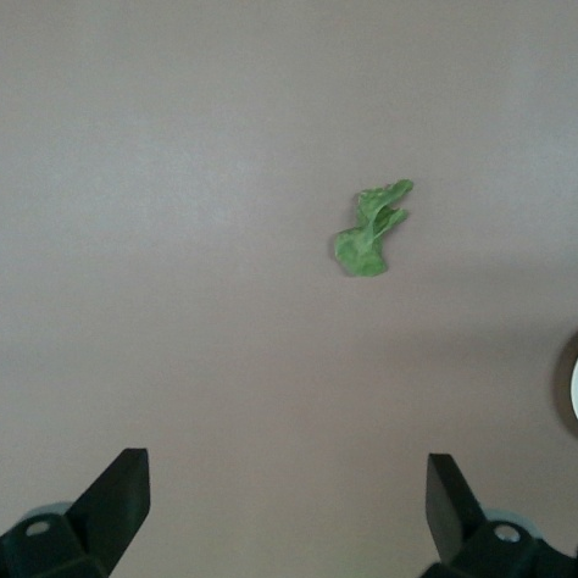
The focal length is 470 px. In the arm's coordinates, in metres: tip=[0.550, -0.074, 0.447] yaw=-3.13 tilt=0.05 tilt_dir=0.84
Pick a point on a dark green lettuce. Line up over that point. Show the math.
Dark green lettuce: pixel (371, 233)
Where the gripper would land: (322, 302)
Gap right in the image ~ 0.062 m
Gap up in the image ~ 0.087 m
Image right, in the arm's axes = (cos(yaw), sin(yaw)) = (cos(-3.13), sin(-3.13)) = (-1.000, -0.012)
Image up, in the arm's axes = (-sin(yaw), cos(yaw)) = (0.012, -1.000)
Move = gap right * image right + gap up * image up = 0.062 * (-1.000, -0.012) + 0.087 * (0.012, -1.000) = (-0.061, -0.088) m
Goal = tip + move = (0.550, -0.074) + (-0.061, -0.088) = (0.489, -0.162) m
Distance to move = sqrt((-0.061)**2 + (-0.088)**2) = 0.107 m
Lined up before moving (within 0.02 m)? 0.107 >= 0.02, so no
